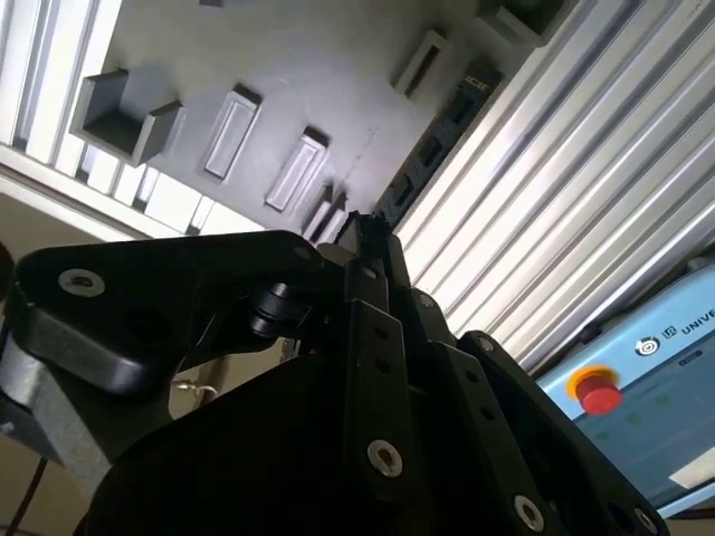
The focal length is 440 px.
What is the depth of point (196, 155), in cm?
27.9
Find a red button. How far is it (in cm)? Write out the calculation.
Pixel: (599, 396)
Edges: (589, 376), (607, 412)
Span in pixels = sqrt((607 - 589)^2 + (412 - 376)^2) = 40 px
True span ≈ 2.9 cm
Distance = focal length * true span / span in pixels = 440 * 2.9 / 40 = 31.9 cm
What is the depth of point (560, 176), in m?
0.293
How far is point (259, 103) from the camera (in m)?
0.264
